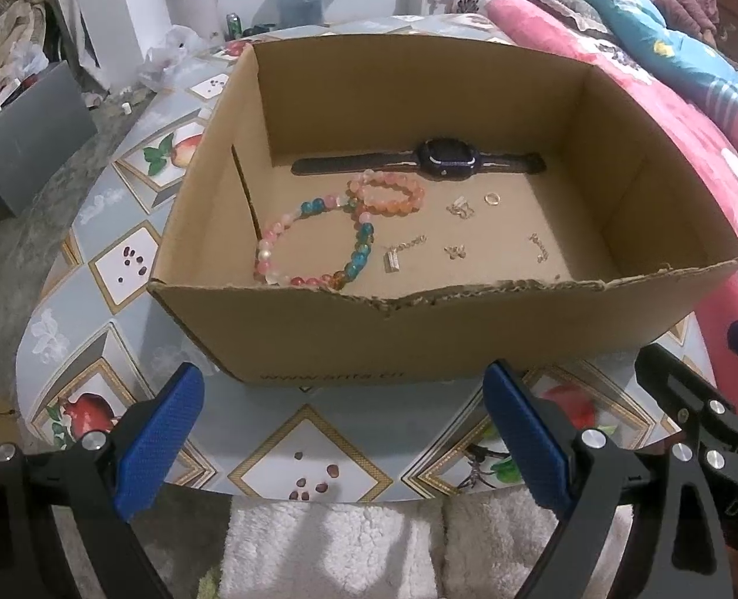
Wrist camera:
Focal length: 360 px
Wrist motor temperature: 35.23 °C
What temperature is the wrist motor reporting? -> The wrist motor is reporting 35.23 °C.
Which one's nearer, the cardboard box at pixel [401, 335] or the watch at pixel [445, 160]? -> cardboard box
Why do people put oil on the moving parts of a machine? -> Oil reduces friction and wear, so the parts move smoothly and last longer.
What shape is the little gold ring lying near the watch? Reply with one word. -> Round
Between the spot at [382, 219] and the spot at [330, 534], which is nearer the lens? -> spot at [330, 534]
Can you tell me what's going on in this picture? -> A gripper with blue pads is in front of an open cardboard box holding a watch, beaded bracelets and small pieces of jewelry, on a table with a patterned cover.
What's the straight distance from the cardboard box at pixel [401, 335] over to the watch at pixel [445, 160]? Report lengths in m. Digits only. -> 0.203
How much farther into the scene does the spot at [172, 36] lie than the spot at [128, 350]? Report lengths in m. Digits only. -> 1.066
